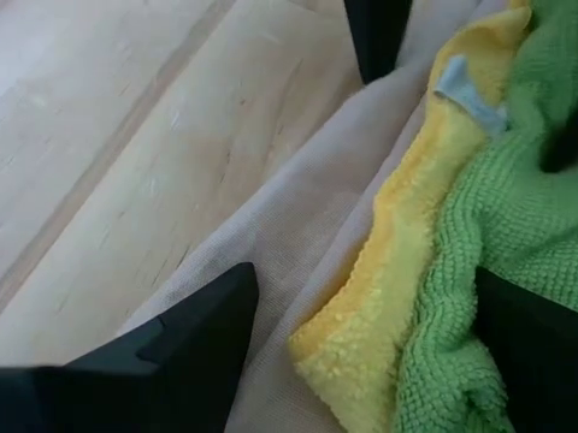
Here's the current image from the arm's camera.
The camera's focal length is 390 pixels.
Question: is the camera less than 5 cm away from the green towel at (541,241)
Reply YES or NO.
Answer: NO

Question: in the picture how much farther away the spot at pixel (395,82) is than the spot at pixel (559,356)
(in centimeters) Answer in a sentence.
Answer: From the viewpoint, the spot at pixel (395,82) is farther than the spot at pixel (559,356) by approximately 6 cm.

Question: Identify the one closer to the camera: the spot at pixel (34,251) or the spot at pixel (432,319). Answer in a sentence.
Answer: Between the spot at pixel (34,251) and the spot at pixel (432,319), the one closer to the camera is the spot at pixel (432,319).

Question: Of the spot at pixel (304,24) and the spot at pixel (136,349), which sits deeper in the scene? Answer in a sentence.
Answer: Between the spot at pixel (304,24) and the spot at pixel (136,349), the more distant from the lens is the spot at pixel (304,24).

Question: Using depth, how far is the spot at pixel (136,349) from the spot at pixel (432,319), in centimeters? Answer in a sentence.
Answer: The distance from the spot at pixel (136,349) to the spot at pixel (432,319) is 6 cm.

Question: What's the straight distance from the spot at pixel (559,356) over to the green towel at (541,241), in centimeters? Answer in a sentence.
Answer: The vector from the spot at pixel (559,356) to the green towel at (541,241) has a length of 4 cm.

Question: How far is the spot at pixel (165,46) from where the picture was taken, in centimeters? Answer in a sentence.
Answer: The spot at pixel (165,46) sits 14 cm from the camera.

